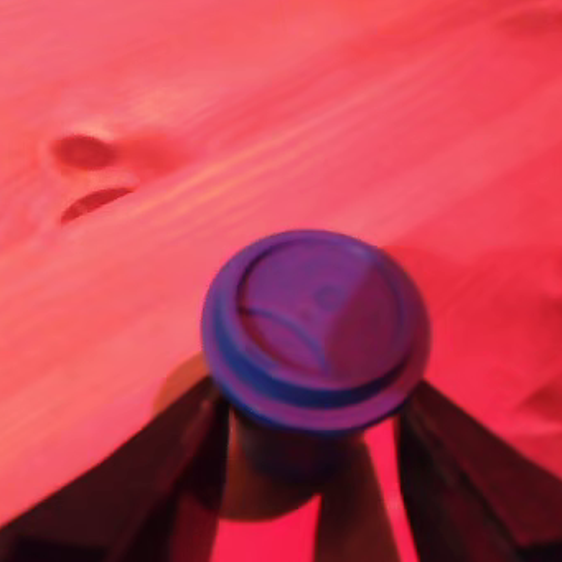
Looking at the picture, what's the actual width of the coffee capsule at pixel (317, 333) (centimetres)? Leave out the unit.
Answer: 3.1
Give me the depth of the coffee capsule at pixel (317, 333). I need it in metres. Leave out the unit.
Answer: 0.102
